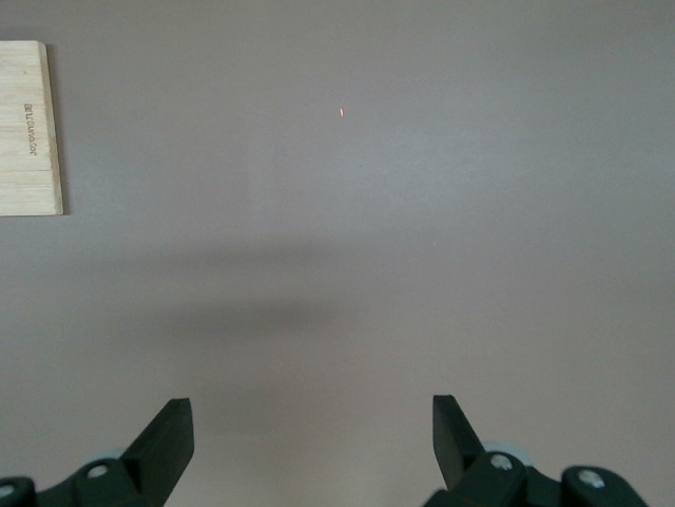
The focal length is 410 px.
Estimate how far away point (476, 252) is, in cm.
61.0
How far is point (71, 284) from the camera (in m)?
0.620
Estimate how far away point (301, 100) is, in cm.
58.4
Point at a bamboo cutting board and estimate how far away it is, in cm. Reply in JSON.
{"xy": [29, 161], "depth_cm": 58.2}
